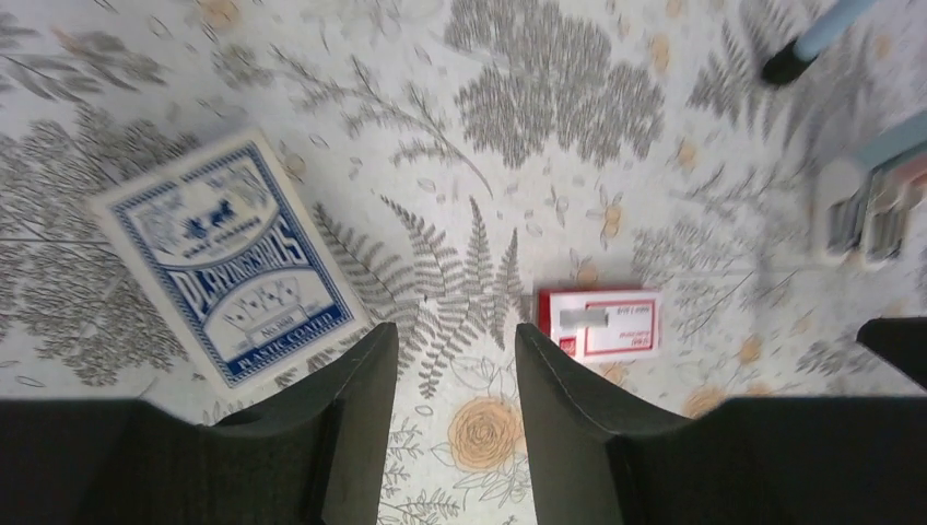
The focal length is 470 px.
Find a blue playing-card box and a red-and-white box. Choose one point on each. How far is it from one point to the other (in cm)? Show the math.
Blue playing-card box: at (210, 232), depth ≈ 17.7 cm
Red-and-white box: at (619, 338), depth ≈ 24.5 cm
Gap in the image plane ≈ 18.3 cm
Depth gap = 24.5 - 17.7 = 6.8 cm
Total distance = √(gap in the image plane² + depth gap²) = √(18.3² + 6.8²) = 19.5 cm
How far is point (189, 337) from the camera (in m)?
0.18
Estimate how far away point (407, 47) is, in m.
0.21
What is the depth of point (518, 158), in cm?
23.5
